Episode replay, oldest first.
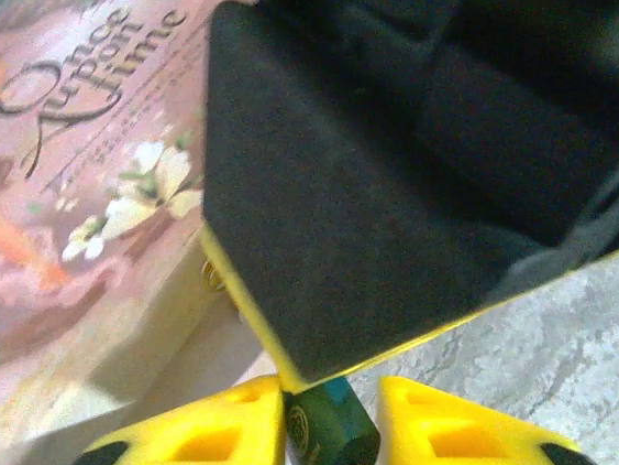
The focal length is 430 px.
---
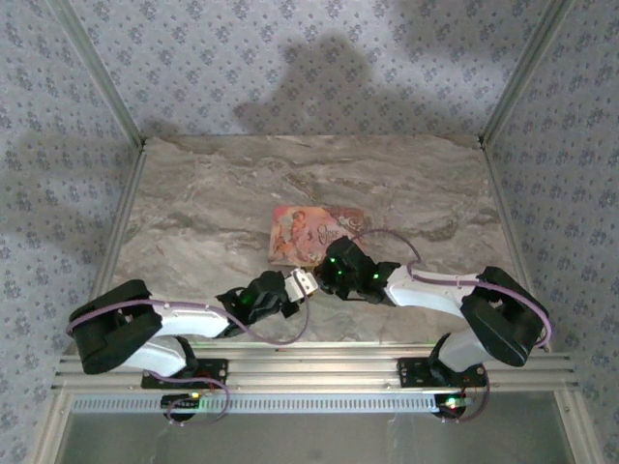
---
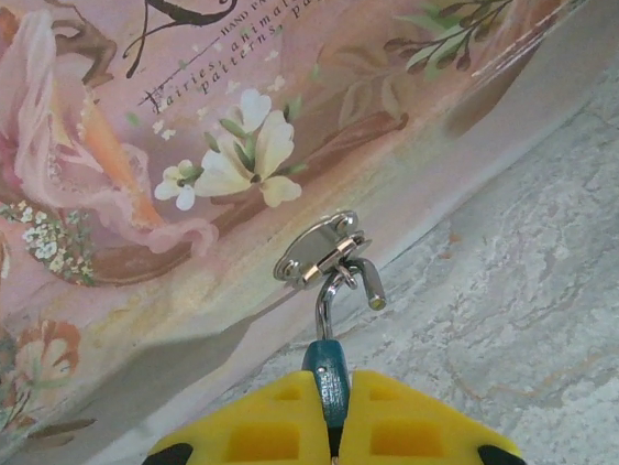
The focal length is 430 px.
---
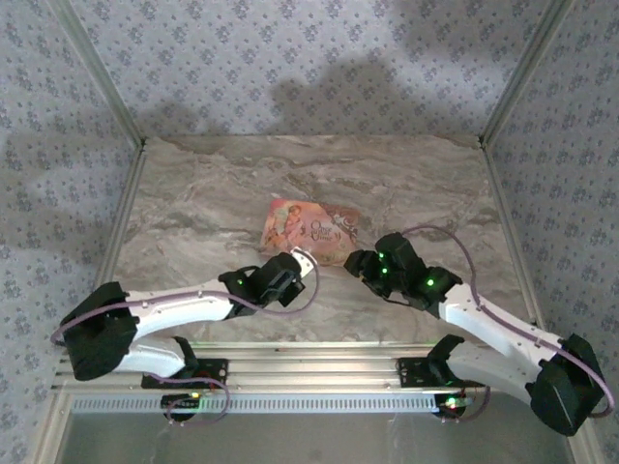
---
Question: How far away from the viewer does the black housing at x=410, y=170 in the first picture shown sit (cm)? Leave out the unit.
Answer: 4.4

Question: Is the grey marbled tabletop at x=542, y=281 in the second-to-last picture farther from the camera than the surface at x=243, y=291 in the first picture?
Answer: yes

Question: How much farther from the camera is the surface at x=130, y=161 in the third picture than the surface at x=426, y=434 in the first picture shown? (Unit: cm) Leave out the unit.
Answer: 4.4

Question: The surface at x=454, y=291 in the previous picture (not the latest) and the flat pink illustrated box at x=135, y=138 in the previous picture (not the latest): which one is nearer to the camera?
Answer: flat pink illustrated box at x=135, y=138 in the previous picture (not the latest)

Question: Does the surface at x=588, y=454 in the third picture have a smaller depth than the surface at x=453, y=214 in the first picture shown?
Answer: no

